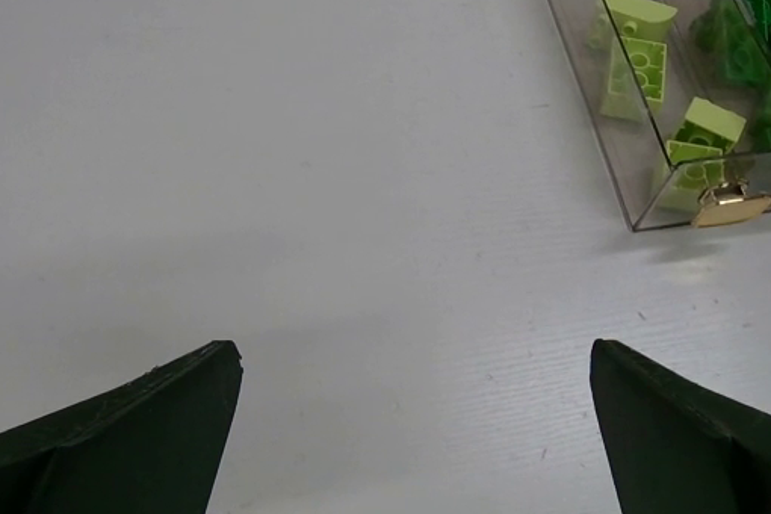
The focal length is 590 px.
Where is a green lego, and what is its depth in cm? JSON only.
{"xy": [709, 124], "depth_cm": 33.0}
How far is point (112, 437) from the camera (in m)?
0.09
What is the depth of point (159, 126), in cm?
35.7
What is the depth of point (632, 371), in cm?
11.9
